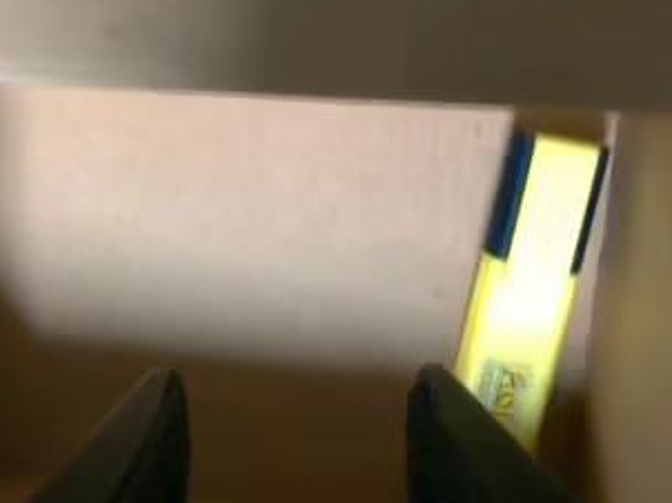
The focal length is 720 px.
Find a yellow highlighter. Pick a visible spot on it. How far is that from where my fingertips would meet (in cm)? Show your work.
Where the fingertips would meet: at (292, 427), depth: about 9.5 cm
Yellow highlighter: at (546, 208), depth: about 18.3 cm
Ahead = object depth - fingertip depth = 18.3 - 9.5 = 8.8 cm
Right of the fingertips: about 6.4 cm
Down from the fingertips: about -2.3 cm
Total distance = sqrt(ahead^2 + right^2 + down^2) = sqrt(8.8^2 + 6.4^2 + (-2.3)^2) = 11.1 cm
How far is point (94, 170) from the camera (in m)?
0.209
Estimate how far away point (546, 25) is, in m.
0.097
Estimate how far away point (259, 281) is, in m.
0.208
